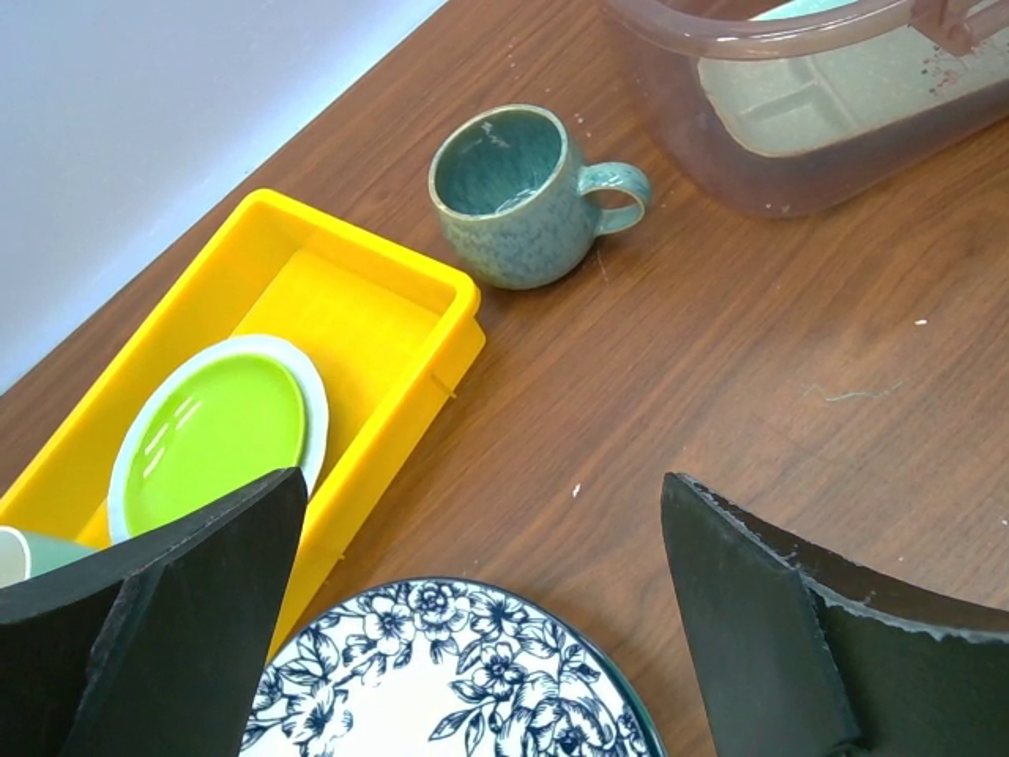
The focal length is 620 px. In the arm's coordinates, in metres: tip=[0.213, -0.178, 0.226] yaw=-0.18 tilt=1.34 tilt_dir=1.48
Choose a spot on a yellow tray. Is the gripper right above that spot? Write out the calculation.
Yellow tray: at (383, 316)
Where the gripper would land: (636, 602)
Error right in the picture ≈ -0.168 m
Error up in the picture ≈ 0.214 m
Picture right, in the arm's axes = (cos(yaw), sin(yaw)) = (cos(-0.18), sin(-0.18)) = (0.984, -0.179)
Picture up, in the arm's axes = (-sin(yaw), cos(yaw)) = (0.179, 0.984)
Move = error right × picture right + error up × picture up = -0.168 × (0.984, -0.179) + 0.214 × (0.179, 0.984) = (-0.127, 0.241) m
Target = tip + move = (0.213, -0.178) + (-0.127, 0.241) = (0.086, 0.063) m
Length of the move = √((-0.127)² + 0.241²) = 0.272 m
Lined up (within 0.02 m)? 0.272 ≥ 0.02, so no
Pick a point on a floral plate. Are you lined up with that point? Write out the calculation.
Floral plate: at (426, 666)
Where the gripper would land: (636, 602)
Error right in the picture ≈ -0.100 m
Error up in the picture ≈ -0.031 m
Picture right, in the arm's axes = (cos(yaw), sin(yaw)) = (cos(-0.18), sin(-0.18)) = (0.984, -0.179)
Picture up, in the arm's axes = (-sin(yaw), cos(yaw)) = (0.179, 0.984)
Move = error right × picture right + error up × picture up = -0.100 × (0.984, -0.179) + (-0.031) × (0.179, 0.984) = (-0.104, -0.013) m
Target = tip + move = (0.213, -0.178) + (-0.104, -0.013) = (0.109, -0.191) m
Length of the move = √((-0.104)² + (-0.013)²) = 0.105 m
Lined up (within 0.02 m)? 0.105 ≥ 0.02, so no
